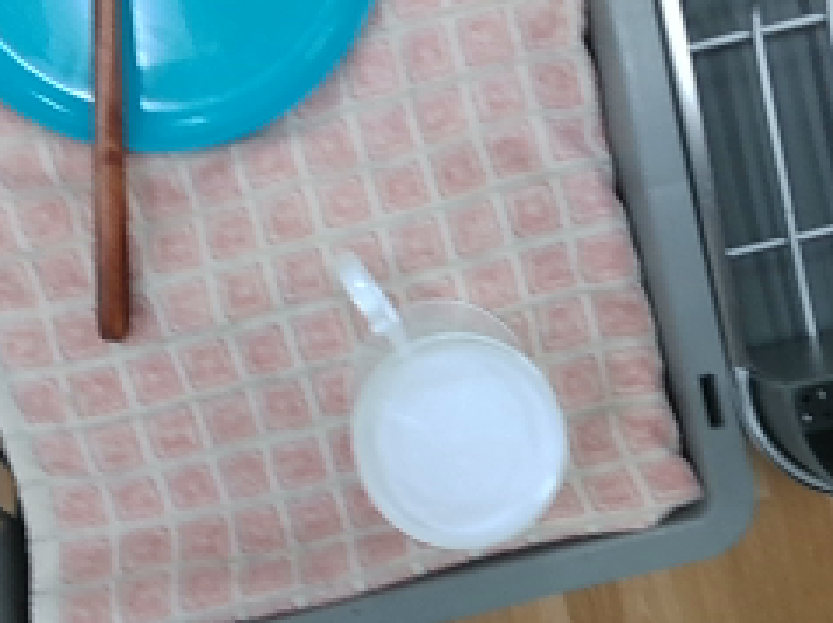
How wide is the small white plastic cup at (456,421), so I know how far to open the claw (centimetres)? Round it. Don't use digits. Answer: Six centimetres
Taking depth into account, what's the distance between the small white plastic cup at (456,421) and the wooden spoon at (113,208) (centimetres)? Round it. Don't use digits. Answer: Fifteen centimetres
